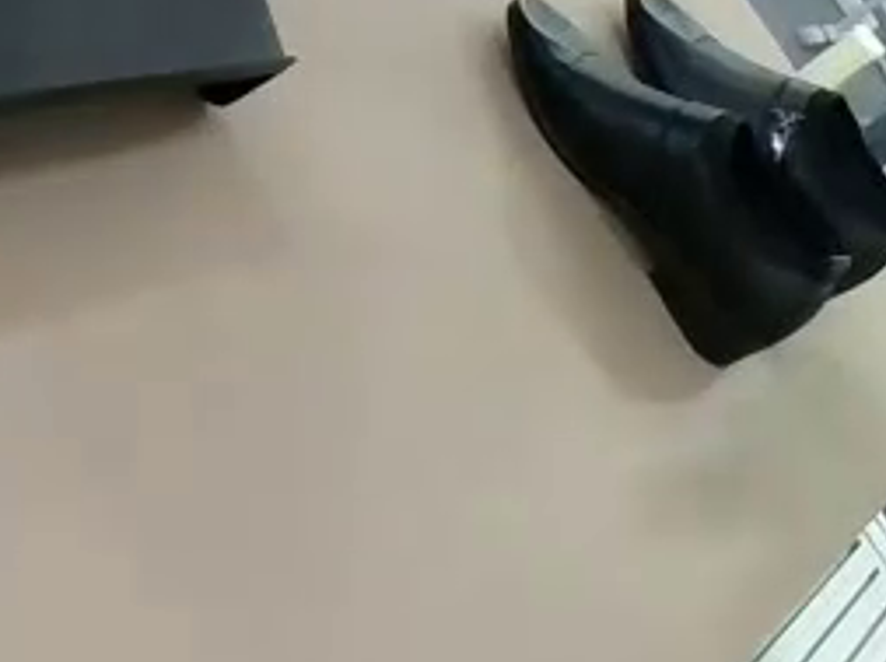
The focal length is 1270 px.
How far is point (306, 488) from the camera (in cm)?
53.0
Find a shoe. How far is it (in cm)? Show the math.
Location: (744, 260)
Edge pixels: (577, 28), (791, 332)
Apparent size = sqrt((791 - 577)^2 + (332 - 28)^2) = 372 px
Actual size ≈ 23.7 cm
Distance = focal length * actual size / apparent size = 1270 * 23.7 / 372 = 80.9 cm
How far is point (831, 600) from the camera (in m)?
1.009
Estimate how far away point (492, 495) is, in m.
0.603
